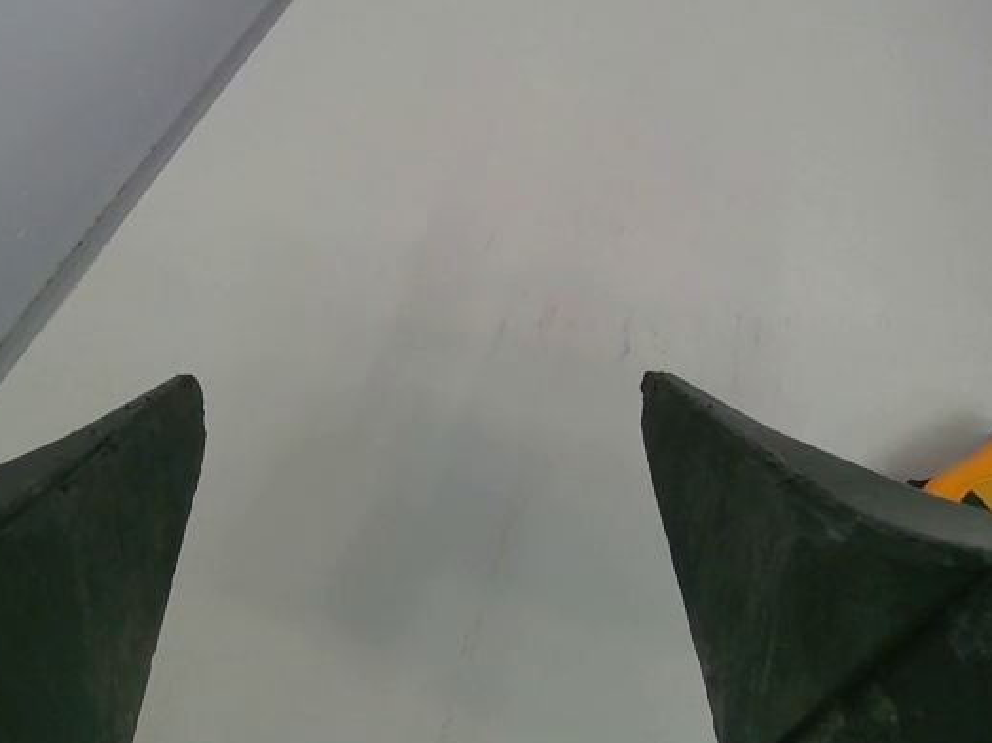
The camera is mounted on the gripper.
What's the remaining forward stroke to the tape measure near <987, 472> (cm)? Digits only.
1.7

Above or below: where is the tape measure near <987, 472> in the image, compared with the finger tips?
below

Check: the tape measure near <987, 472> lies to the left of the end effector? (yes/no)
no

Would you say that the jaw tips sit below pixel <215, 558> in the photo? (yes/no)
no

